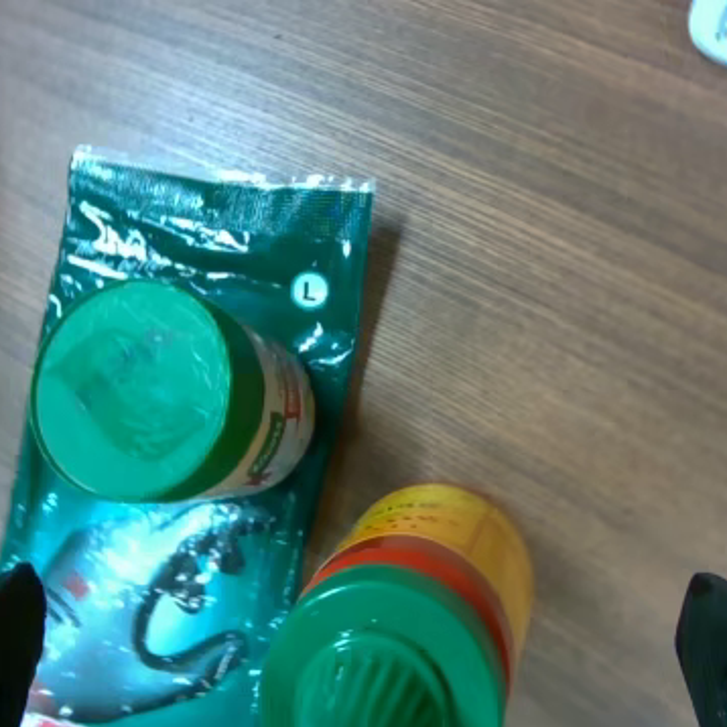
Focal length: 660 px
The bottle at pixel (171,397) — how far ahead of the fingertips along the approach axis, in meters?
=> 0.094 m or so.
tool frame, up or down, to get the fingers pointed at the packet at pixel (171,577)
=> Move the gripper down.
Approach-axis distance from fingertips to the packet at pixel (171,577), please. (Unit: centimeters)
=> The packet at pixel (171,577): 12.9 cm.
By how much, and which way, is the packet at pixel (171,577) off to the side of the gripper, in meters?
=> 0.076 m to the left, more or less.
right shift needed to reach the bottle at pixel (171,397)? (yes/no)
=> no
